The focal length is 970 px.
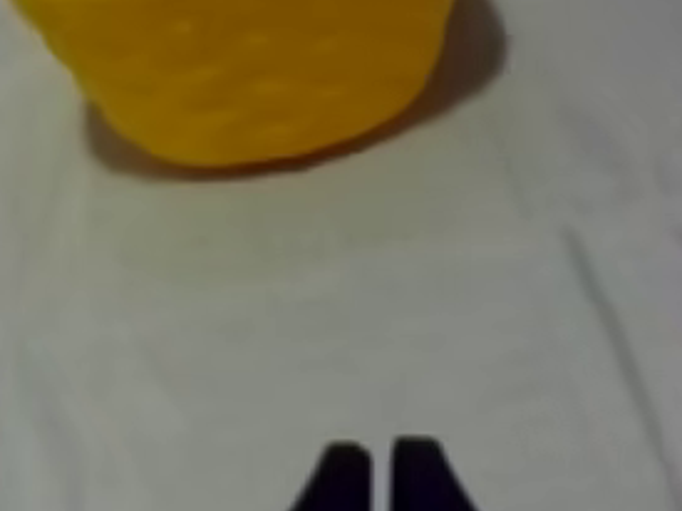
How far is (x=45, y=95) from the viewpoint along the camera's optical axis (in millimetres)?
434

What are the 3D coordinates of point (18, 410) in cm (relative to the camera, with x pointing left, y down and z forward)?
(11.2, 5.3, 31.8)

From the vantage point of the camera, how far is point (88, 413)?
0.313m

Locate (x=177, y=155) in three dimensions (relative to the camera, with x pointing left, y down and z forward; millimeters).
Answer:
(63, -39, 368)

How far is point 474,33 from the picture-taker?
413 mm

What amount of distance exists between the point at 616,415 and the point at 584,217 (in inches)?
3.26

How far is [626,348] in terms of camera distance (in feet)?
0.978

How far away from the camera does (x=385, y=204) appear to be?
35.4cm

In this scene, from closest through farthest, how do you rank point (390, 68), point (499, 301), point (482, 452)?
point (482, 452)
point (499, 301)
point (390, 68)

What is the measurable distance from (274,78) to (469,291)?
0.100 metres

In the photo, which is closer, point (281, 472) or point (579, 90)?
point (281, 472)

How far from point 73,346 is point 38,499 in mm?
61

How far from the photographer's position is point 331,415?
29.8 cm

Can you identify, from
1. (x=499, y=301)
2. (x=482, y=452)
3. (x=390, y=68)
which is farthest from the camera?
(x=390, y=68)

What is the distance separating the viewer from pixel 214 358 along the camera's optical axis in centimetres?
32.0

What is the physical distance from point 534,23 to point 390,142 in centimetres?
9.6

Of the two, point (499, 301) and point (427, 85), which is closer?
point (499, 301)

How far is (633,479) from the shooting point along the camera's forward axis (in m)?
0.266

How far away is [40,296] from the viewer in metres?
0.350

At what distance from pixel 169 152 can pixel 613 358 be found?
0.605 ft

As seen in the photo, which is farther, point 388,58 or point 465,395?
point 388,58

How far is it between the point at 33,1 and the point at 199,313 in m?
0.122

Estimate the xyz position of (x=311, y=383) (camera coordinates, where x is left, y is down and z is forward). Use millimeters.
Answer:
(10, 41, 307)
